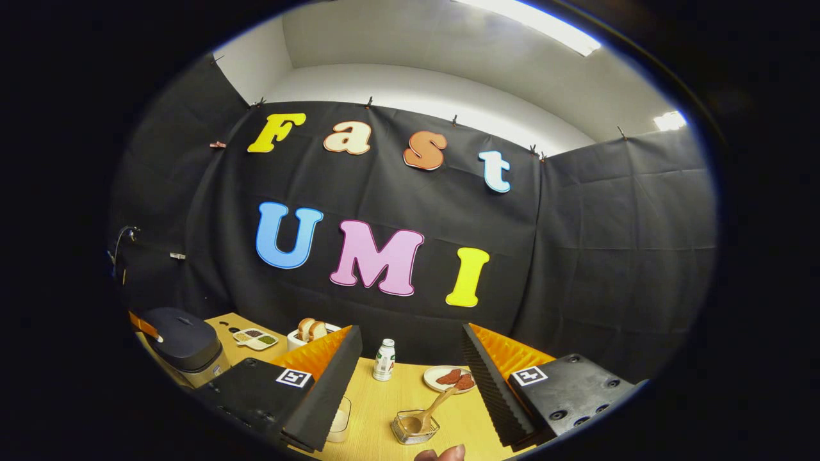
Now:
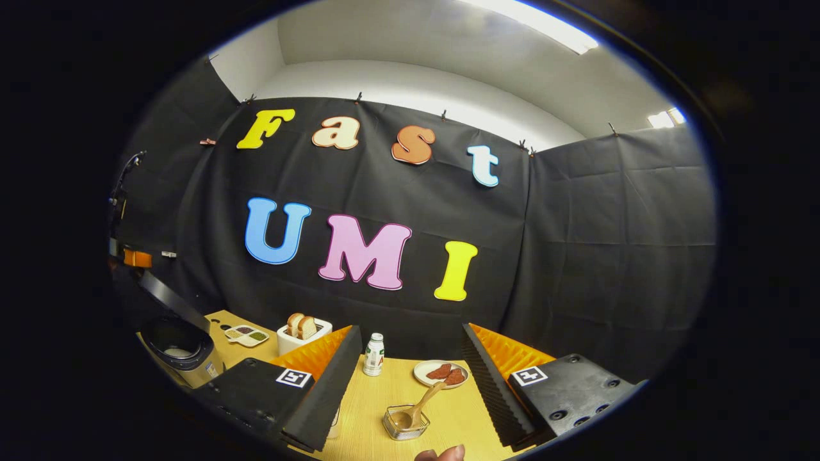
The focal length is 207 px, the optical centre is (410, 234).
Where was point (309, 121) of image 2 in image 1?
[320, 125]
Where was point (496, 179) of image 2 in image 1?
[507, 185]
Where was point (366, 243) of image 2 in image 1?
[378, 249]
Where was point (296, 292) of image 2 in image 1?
[308, 297]
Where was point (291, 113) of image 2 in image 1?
[301, 117]
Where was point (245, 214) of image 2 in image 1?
[256, 218]
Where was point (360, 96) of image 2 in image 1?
[370, 100]
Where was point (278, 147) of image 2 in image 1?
[290, 151]
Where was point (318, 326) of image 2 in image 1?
[328, 331]
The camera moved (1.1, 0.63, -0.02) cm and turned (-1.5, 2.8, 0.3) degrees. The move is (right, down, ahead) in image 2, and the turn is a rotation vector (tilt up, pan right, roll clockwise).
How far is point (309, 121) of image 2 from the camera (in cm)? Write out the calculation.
Same point in image 1: (320, 125)
Lens distortion: too large to triangulate
Depth by eye ≈ 79.9 cm
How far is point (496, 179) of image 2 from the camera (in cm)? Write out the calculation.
Same point in image 1: (507, 185)
Lens distortion: too large to triangulate
Depth by eye ≈ 104.8 cm
